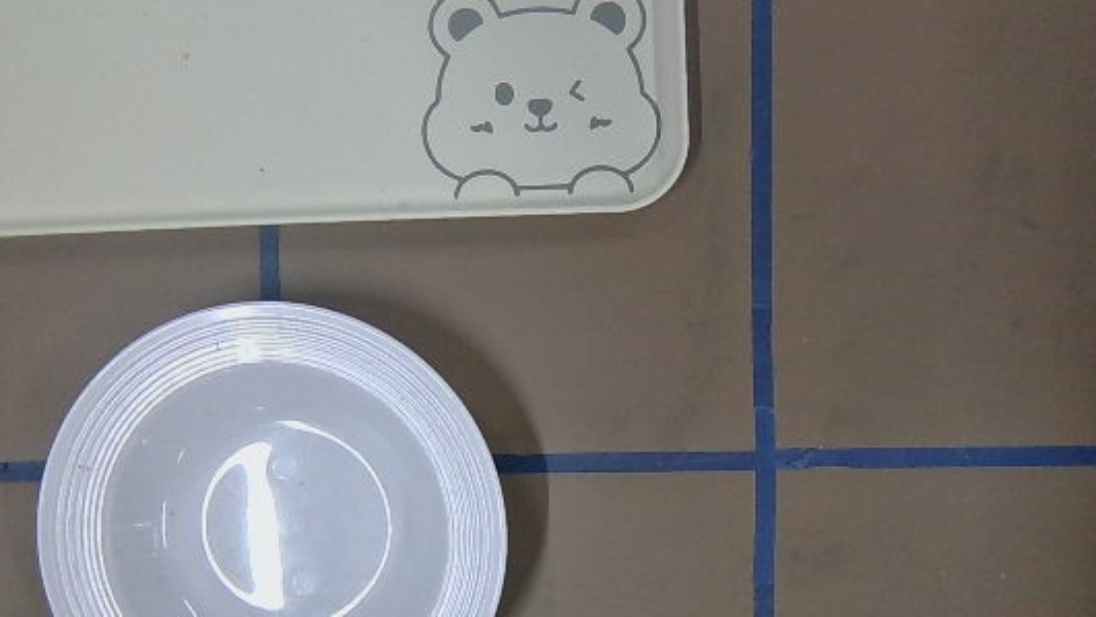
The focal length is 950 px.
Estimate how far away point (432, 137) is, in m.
0.462
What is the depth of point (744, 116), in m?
0.460
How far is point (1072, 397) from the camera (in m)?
0.465
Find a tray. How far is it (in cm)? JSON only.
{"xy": [211, 56], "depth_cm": 46.2}
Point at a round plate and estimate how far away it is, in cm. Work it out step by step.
Location: (275, 521)
Edges: (40, 535), (504, 535)
Apparent size = 504 - 40 = 464 px
True size ≈ 22.3 cm
Depth = focal length * true size / apparent size = 950 * 22.3 / 464 = 45.7 cm
